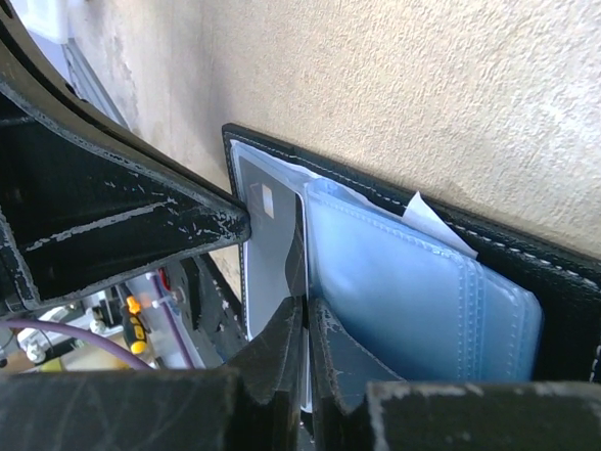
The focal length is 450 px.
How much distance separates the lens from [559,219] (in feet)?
0.24

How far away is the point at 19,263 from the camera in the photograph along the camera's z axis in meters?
0.15

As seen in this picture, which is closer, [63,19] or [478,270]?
[478,270]

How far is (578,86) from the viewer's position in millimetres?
64

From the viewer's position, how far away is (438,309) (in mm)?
98

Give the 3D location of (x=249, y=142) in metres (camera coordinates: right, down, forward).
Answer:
(-0.019, -0.031, 0.165)

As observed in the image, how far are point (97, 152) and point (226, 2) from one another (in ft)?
0.22

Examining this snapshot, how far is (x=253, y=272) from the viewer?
0.19 m

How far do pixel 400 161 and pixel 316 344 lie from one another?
0.05m

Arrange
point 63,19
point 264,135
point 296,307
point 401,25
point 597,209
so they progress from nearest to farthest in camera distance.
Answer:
point 597,209, point 401,25, point 296,307, point 264,135, point 63,19

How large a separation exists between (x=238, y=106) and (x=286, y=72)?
0.140ft

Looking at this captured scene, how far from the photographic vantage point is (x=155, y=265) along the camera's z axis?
0.17 m

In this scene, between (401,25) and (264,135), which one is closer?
(401,25)

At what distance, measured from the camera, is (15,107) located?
0.443 ft

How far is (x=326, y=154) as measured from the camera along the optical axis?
12.9 centimetres

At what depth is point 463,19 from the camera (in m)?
0.08

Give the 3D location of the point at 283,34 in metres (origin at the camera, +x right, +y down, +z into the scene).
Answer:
(-0.005, -0.055, 0.129)

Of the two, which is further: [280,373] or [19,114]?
[19,114]

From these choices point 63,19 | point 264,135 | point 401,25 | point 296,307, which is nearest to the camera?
point 401,25

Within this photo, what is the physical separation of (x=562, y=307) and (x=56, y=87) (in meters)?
0.16

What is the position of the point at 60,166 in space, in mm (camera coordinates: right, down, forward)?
(-79, -20, 148)

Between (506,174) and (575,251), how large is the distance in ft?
0.06
